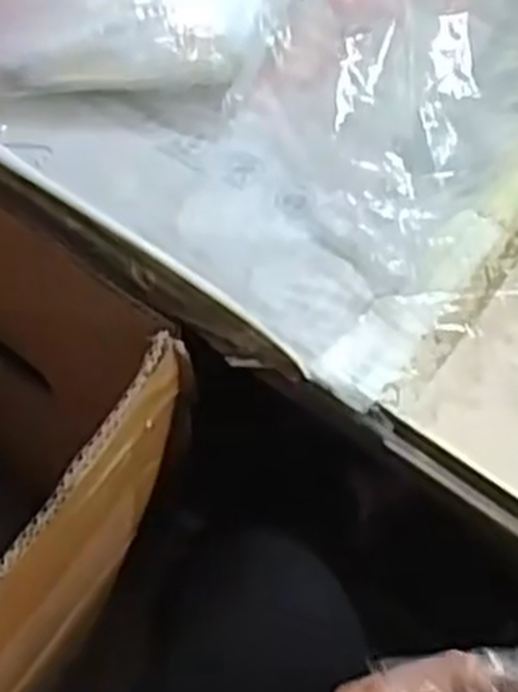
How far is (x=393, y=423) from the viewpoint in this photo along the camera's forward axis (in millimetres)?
459

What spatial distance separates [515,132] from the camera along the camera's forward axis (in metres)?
0.549

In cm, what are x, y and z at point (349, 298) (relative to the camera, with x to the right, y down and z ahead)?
(4.4, -2.4, 48.1)

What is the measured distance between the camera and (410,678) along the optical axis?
1.310ft

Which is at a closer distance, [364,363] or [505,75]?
[364,363]

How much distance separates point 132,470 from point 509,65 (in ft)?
1.049

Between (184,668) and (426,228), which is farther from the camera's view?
(184,668)

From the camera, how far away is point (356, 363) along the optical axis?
1.533ft

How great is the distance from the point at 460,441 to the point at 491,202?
14.1 centimetres

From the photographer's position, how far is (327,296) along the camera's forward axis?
1.575 feet

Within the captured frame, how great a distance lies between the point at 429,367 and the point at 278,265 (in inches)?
3.48

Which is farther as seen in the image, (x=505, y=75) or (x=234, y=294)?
(x=505, y=75)

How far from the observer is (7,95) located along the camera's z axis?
51.0cm

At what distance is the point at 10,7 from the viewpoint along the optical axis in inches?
20.24

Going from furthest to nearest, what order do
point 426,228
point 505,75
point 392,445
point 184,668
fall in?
1. point 184,668
2. point 505,75
3. point 426,228
4. point 392,445

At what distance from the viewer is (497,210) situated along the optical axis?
0.520 metres

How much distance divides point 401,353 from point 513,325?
2.35 inches

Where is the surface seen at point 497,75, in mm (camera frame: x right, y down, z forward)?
(139, -158, 568)

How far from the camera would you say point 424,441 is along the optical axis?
457 mm

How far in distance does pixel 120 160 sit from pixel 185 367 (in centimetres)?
11.5

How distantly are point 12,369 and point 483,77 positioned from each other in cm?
38.7

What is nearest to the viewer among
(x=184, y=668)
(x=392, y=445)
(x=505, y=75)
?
(x=392, y=445)

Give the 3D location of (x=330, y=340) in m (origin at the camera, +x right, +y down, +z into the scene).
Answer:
(0.034, -0.003, 0.470)
